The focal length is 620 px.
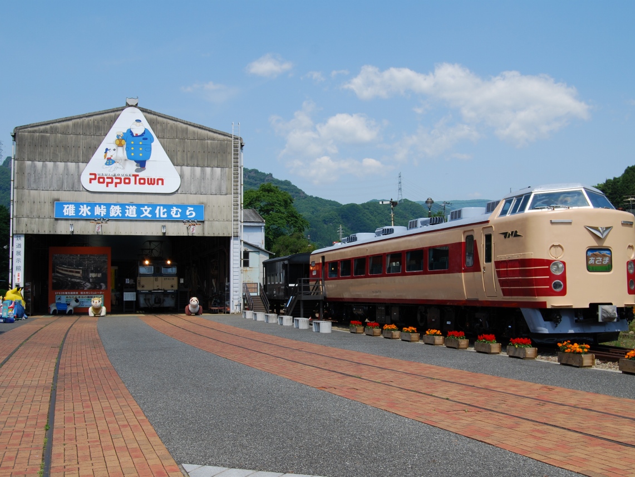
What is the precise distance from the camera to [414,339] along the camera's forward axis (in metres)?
16.9

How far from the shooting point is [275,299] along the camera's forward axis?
33675mm

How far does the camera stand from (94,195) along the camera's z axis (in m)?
33.0

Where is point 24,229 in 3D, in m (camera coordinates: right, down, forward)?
(-15.13, -0.44, 32.42)

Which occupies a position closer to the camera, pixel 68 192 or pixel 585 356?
pixel 585 356

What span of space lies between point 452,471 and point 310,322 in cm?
2134

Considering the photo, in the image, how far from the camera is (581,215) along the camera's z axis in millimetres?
13012

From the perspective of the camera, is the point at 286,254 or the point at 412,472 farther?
the point at 286,254

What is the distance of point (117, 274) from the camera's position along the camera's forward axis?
64.4 metres

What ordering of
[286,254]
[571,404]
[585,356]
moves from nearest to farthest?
[571,404] < [585,356] < [286,254]

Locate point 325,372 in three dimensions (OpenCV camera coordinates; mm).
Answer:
(137, 2346, 10913)

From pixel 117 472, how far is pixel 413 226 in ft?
52.7

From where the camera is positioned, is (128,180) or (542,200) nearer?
(542,200)

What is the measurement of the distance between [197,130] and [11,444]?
29.8 metres

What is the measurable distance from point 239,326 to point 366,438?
62.1 ft

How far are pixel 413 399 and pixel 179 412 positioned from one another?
3.03 m

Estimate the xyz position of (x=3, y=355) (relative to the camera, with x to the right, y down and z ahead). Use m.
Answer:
(-7.10, 2.65, 14.23)

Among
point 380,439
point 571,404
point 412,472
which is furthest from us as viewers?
point 571,404

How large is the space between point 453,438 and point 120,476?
10.3 feet

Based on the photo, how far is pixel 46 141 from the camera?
32874 mm

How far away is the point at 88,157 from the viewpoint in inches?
1306

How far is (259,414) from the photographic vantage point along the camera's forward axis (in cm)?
745

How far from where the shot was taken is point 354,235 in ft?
81.1
